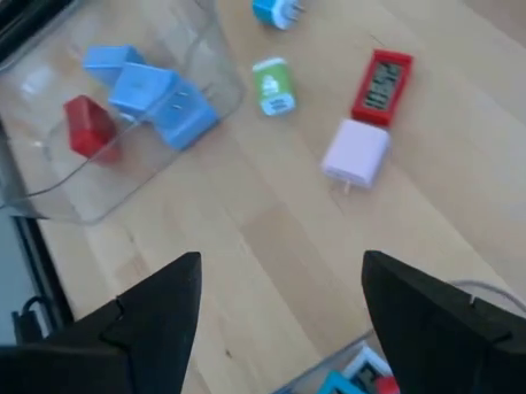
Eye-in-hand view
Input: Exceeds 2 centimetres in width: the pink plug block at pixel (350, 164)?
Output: yes
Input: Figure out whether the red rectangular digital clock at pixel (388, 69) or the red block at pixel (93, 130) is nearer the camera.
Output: Going with the red rectangular digital clock.
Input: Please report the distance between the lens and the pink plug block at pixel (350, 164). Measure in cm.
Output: Around 29.7 centimetres.
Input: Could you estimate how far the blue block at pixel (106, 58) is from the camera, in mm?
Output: Roughly 384 millimetres.
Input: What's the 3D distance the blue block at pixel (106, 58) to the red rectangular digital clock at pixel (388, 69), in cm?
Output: I'd say 27.9 centimetres.
